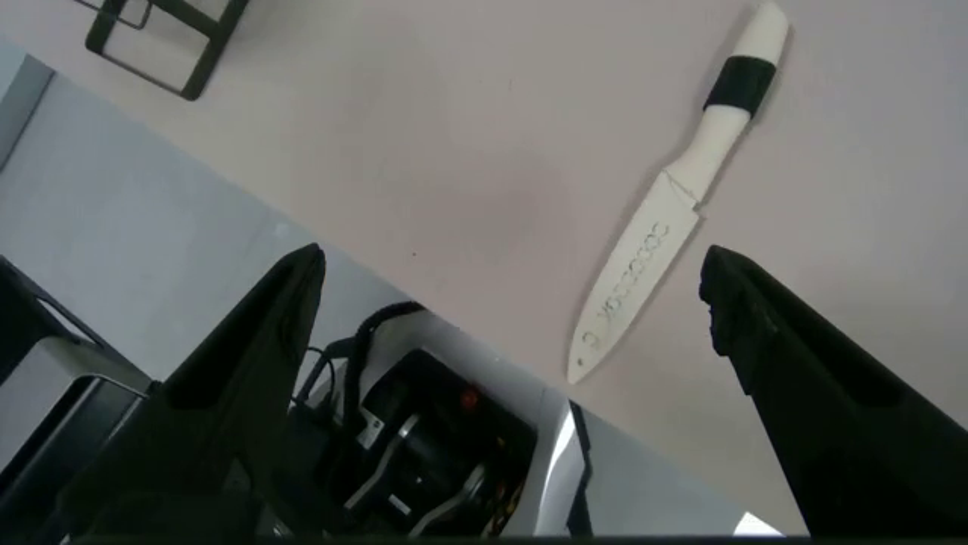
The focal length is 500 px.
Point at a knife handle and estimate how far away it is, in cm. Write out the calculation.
Pixel: (737, 93)
Edges: (713, 90), (754, 113)
Size in the image = sqrt((754 - 713)**2 + (113 - 90)**2) = 47 px
True size ~ 2.2 cm
Distance from the camera = focal length * true size / size in the image = 500 * 2.2 / 47 = 23.4 cm
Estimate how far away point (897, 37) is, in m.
0.23
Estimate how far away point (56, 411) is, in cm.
35.9
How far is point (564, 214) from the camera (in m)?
0.26
